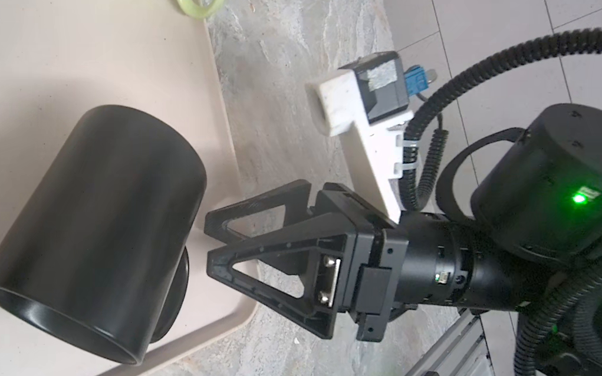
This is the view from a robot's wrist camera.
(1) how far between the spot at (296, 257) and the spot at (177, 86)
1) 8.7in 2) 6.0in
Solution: 2)
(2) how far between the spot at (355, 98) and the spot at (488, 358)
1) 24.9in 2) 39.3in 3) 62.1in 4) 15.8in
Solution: 1)
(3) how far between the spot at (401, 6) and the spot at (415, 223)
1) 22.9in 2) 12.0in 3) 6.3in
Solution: 1)
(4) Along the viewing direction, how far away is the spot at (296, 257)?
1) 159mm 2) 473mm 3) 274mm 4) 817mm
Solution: 3)
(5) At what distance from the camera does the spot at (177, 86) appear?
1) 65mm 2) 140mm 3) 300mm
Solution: 3)
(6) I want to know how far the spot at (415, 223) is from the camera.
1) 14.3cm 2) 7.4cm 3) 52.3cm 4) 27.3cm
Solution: 4)
